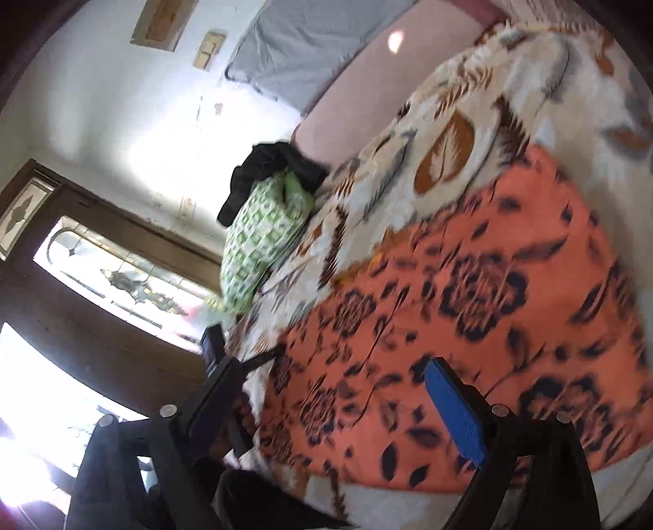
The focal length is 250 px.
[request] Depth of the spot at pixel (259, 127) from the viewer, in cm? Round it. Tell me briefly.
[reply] About 82 cm from the camera.
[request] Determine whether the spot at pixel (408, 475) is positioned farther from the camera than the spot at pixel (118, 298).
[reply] no
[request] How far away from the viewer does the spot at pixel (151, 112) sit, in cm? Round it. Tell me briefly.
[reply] 73 cm from the camera.
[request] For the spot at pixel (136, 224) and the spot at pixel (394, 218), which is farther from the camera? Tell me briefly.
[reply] It's the spot at pixel (136, 224).
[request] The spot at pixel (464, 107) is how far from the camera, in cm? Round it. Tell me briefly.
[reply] Looks like 30 cm.
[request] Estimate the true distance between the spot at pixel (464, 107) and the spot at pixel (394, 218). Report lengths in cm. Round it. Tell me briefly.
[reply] Just about 25 cm.
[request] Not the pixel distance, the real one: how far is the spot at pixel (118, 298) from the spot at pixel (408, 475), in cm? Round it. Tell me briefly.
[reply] Roughly 144 cm in a straight line.
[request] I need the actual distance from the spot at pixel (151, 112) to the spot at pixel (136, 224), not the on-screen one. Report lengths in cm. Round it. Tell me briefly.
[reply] About 70 cm.
